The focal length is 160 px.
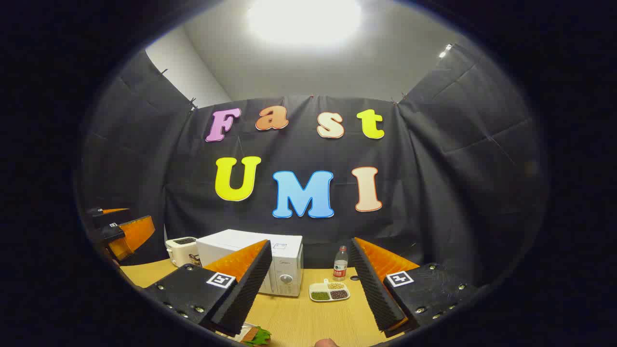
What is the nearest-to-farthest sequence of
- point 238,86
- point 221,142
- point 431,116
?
point 431,116 → point 221,142 → point 238,86

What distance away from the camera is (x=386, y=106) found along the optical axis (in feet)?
3.48

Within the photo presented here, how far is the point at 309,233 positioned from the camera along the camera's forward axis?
83.6cm

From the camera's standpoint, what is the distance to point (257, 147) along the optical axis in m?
0.96

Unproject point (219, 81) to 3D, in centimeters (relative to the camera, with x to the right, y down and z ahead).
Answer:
(-155.7, -184.9, 183.4)

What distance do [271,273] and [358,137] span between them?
3.286ft

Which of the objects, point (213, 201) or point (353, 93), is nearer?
point (213, 201)

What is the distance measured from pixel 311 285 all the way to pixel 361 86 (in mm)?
2906

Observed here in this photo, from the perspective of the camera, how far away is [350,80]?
2.02m

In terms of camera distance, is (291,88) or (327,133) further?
(291,88)

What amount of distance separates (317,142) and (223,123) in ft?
2.46

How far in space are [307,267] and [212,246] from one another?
573 millimetres

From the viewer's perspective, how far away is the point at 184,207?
0.80 m

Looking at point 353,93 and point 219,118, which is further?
point 353,93

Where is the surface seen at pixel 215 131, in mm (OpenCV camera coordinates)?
(-730, -397, 988)

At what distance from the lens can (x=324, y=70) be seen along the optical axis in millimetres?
1846

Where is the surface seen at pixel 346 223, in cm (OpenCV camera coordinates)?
(21.1, 31.0, 84.5)

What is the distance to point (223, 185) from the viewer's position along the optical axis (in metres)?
0.88

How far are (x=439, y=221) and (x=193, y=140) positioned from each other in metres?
1.78

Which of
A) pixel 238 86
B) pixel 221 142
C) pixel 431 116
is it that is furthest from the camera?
pixel 238 86

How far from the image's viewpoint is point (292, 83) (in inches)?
83.92

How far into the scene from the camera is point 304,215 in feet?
2.83

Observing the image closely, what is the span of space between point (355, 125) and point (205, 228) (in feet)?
4.29
